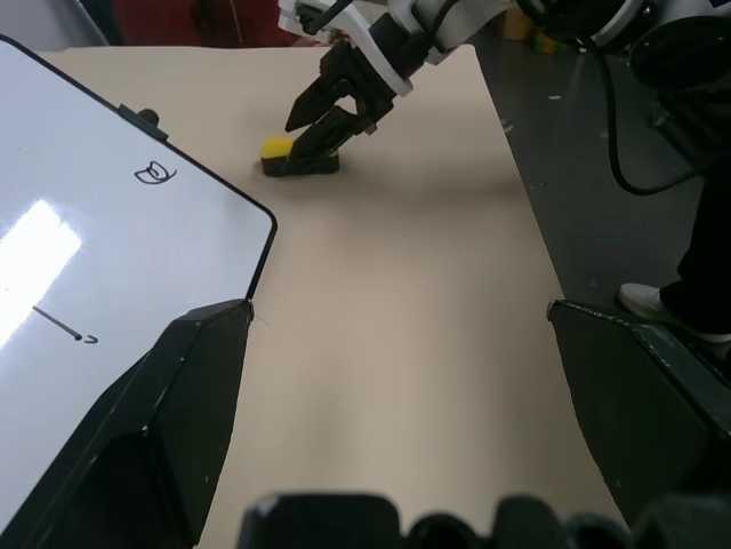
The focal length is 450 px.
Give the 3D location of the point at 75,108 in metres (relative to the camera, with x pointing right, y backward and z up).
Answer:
(-0.174, -0.266, 0.102)

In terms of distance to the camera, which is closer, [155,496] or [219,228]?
[155,496]

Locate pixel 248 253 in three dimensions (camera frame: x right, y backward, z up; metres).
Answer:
(-0.078, -0.298, 0.016)

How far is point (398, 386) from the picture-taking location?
0.242 meters

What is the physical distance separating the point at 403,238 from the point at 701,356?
10.23 inches

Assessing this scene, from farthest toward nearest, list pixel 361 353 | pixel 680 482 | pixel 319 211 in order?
1. pixel 319 211
2. pixel 361 353
3. pixel 680 482

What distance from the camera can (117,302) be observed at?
0.219 metres

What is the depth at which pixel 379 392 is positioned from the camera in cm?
23.9

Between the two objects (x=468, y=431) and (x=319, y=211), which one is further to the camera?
(x=319, y=211)

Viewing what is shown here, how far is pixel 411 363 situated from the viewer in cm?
25.2

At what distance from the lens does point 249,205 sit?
32.5 cm

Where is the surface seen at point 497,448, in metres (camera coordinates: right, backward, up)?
(0.064, -0.216, -0.083)

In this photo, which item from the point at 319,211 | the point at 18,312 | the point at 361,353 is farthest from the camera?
the point at 319,211

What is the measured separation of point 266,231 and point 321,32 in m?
0.147

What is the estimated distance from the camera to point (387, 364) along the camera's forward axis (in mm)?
251

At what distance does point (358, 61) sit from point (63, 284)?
0.242 metres

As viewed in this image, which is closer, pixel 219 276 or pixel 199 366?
pixel 199 366

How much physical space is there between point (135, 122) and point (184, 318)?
0.878ft

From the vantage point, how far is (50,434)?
0.177 metres

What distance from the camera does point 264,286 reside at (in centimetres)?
29.2

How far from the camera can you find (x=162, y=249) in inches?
9.98

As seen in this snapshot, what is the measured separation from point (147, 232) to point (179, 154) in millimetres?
83

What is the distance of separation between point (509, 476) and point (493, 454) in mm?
12
